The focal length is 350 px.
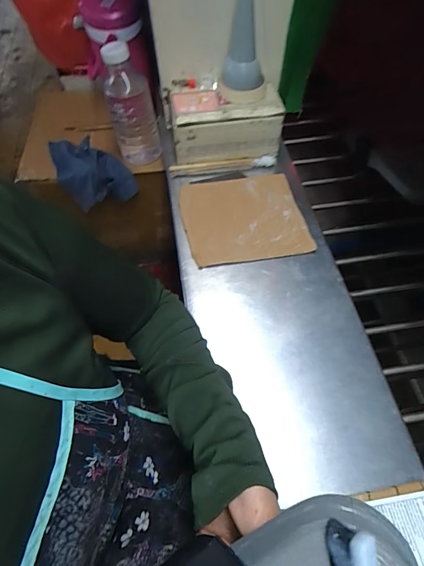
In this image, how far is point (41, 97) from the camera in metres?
1.002

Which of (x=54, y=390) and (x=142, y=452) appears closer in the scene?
(x=54, y=390)

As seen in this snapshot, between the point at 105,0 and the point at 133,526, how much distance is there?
34.31 inches

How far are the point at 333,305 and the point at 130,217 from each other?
24.97 inches

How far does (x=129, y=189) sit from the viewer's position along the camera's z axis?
761 millimetres

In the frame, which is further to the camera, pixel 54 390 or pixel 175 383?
pixel 175 383

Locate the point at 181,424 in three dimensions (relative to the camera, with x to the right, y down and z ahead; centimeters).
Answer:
(-2.6, 12.0, 29.6)

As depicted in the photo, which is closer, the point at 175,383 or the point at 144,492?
the point at 175,383

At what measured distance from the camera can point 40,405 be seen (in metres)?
0.210

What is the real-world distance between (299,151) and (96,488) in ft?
2.451

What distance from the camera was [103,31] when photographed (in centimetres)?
68.4

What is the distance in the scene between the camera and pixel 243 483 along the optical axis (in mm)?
237

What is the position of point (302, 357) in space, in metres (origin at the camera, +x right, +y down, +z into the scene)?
(0.118, 0.096, 0.454)

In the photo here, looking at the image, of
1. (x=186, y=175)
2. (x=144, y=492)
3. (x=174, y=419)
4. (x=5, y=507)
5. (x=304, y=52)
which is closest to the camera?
(x=5, y=507)

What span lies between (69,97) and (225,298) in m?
0.812

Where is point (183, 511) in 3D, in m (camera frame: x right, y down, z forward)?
(-0.032, 0.256, 0.390)

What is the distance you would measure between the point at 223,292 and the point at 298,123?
0.507 metres

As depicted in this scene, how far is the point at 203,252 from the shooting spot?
547 millimetres

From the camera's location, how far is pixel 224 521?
25.5 cm

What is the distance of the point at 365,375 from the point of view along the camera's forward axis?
0.440 meters

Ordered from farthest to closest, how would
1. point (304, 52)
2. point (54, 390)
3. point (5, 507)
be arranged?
point (304, 52), point (54, 390), point (5, 507)

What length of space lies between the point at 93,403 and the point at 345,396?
1.013 ft

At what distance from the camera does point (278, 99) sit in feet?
1.986
